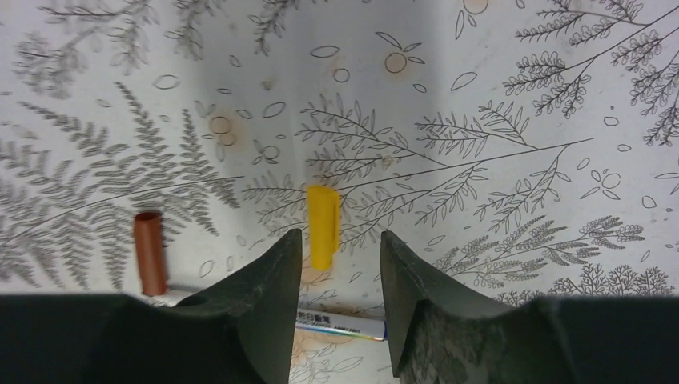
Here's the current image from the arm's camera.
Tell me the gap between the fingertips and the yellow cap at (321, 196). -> 20 mm
